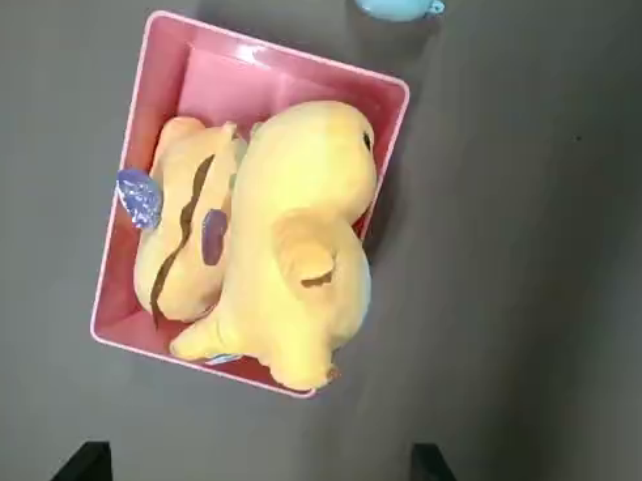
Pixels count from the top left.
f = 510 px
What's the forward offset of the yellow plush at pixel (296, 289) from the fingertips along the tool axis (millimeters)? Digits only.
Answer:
228
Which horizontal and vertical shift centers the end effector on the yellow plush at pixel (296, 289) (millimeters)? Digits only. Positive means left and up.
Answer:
[-8, +20]
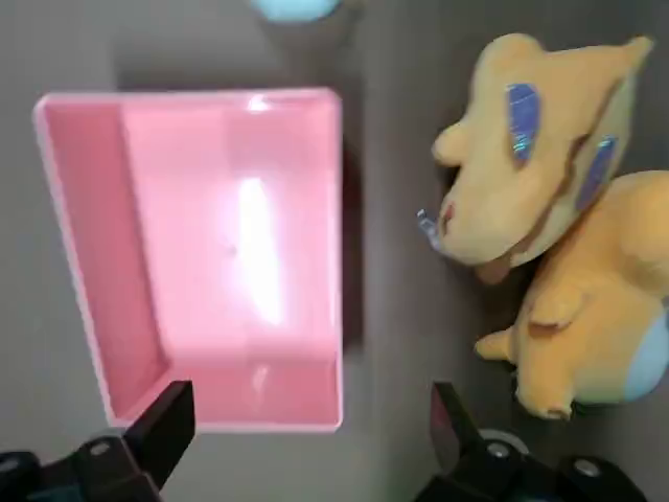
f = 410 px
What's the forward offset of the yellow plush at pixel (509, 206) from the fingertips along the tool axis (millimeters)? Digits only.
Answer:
168
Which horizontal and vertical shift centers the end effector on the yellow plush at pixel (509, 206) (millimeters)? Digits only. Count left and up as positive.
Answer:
[-139, +69]
